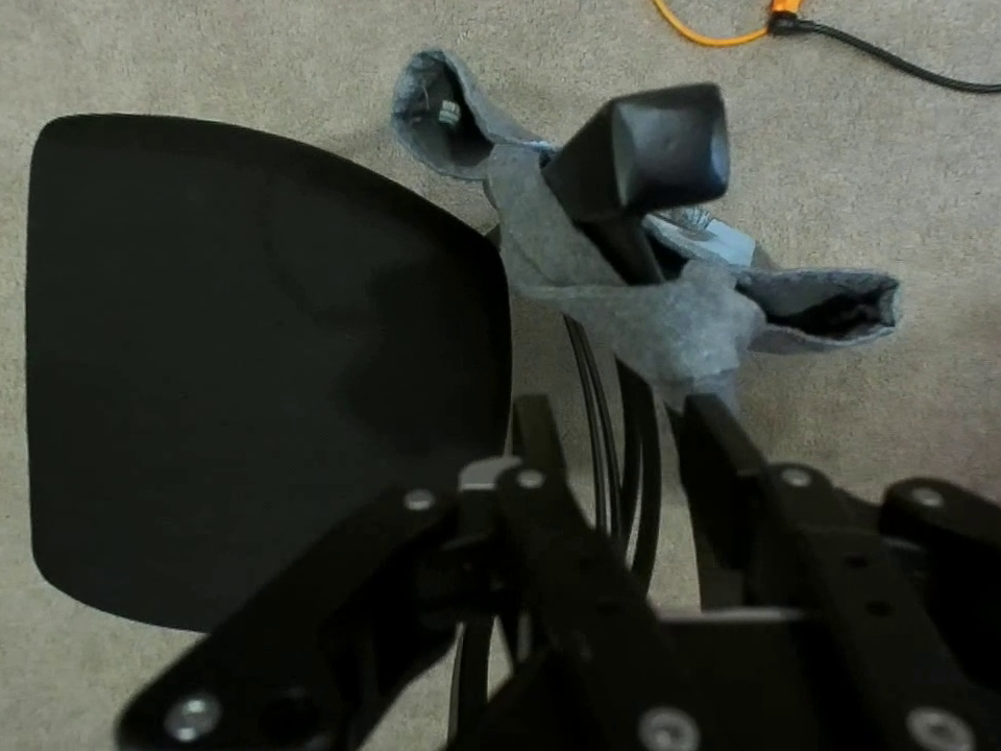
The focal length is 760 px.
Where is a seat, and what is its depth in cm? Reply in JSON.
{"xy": [250, 386], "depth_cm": 64.3}
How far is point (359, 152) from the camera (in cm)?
106.1
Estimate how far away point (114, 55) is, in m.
1.091
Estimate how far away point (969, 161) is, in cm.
93.6
